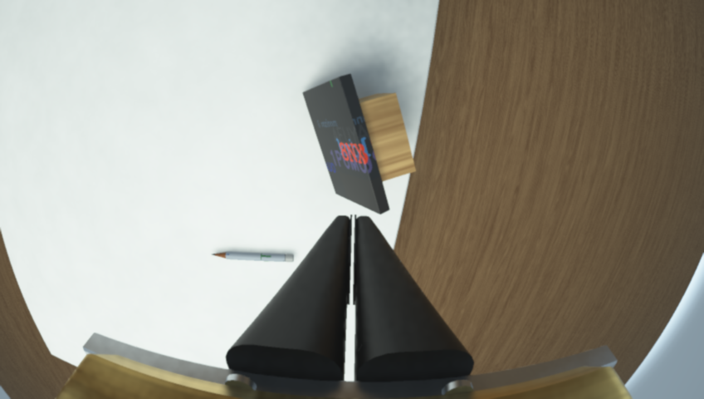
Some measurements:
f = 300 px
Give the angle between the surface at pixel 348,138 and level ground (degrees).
about 69 deg

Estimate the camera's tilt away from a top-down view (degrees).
about 20 deg

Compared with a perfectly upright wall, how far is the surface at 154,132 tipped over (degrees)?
about 90 deg

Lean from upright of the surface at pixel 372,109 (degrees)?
about 90 deg

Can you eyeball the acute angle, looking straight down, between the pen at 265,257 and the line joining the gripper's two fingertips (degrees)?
about 2 deg

